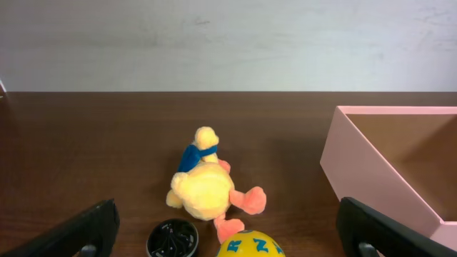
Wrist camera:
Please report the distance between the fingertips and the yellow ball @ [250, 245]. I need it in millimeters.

The gap is 112 mm.

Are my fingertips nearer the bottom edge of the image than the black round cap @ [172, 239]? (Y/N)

N.

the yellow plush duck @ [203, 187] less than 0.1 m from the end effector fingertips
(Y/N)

N

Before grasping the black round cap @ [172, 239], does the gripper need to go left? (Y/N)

Y

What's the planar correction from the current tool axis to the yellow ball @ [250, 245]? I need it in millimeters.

It's 18 mm right and 95 mm down in the gripper's frame.

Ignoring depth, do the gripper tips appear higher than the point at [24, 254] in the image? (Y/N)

Y.

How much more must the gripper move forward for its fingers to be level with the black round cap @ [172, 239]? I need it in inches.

Around 3.5 in forward.

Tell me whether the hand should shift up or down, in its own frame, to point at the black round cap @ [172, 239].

Move the gripper down.

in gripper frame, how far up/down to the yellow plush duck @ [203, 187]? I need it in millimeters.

Go 99 mm down.

